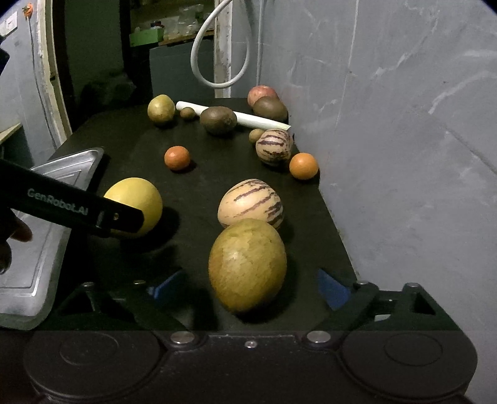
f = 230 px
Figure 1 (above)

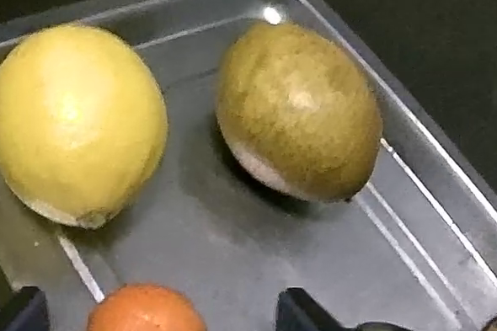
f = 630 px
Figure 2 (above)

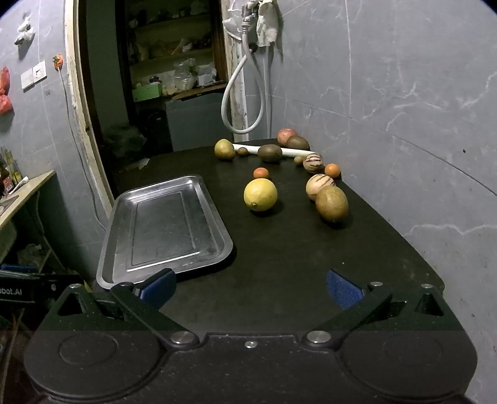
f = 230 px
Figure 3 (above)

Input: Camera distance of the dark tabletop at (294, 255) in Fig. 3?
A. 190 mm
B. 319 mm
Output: B
